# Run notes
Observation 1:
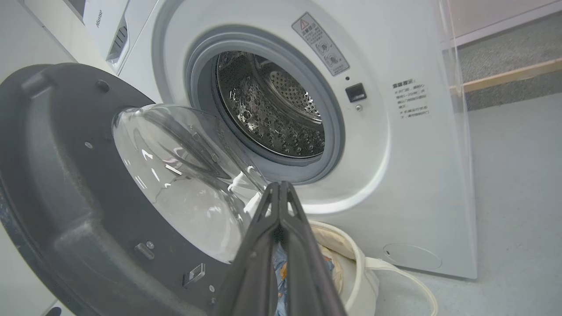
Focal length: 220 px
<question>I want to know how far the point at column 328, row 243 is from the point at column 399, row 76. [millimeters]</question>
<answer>415 millimeters or so.</answer>
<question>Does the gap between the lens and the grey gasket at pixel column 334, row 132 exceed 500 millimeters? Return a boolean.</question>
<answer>False</answer>
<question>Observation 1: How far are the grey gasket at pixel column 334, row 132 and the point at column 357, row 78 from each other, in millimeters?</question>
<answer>Close to 93 millimeters.</answer>
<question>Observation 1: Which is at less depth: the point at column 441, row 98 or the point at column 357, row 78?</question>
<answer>Should be the point at column 441, row 98.</answer>
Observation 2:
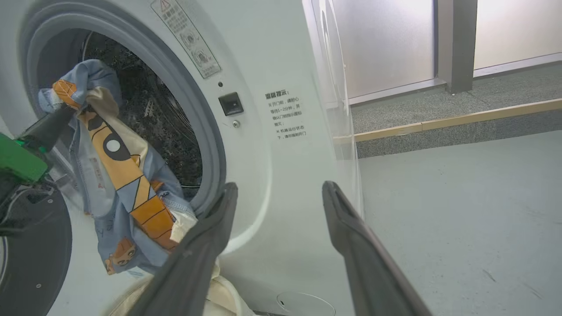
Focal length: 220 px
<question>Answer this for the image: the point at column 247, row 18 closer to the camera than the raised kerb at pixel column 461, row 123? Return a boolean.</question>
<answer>True</answer>
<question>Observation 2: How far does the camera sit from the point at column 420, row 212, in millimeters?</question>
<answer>About 574 millimeters from the camera.</answer>
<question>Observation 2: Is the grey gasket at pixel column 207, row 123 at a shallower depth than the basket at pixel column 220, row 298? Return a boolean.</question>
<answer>True</answer>
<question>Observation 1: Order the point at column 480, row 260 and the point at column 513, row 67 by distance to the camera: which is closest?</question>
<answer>Should be the point at column 480, row 260.</answer>
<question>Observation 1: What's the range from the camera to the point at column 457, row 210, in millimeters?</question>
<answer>Roughly 301 millimeters from the viewpoint.</answer>
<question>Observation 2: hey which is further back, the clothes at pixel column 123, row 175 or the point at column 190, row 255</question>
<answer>That's the clothes at pixel column 123, row 175.</answer>
